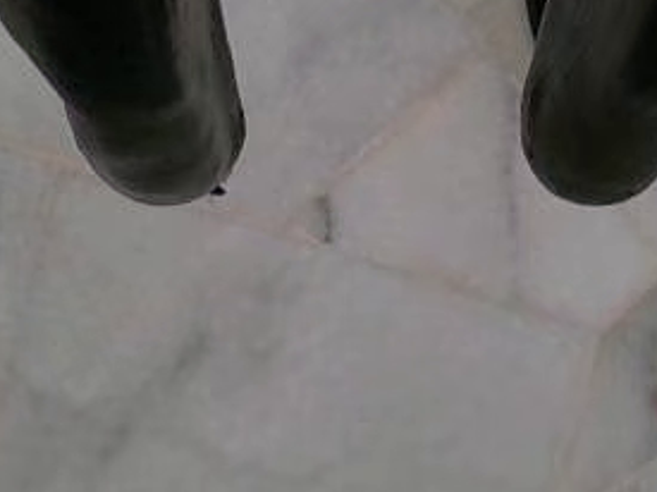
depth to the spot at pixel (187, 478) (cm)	65
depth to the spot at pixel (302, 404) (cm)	64
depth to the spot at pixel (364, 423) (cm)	64
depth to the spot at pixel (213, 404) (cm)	65
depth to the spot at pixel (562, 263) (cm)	62
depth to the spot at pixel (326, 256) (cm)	63
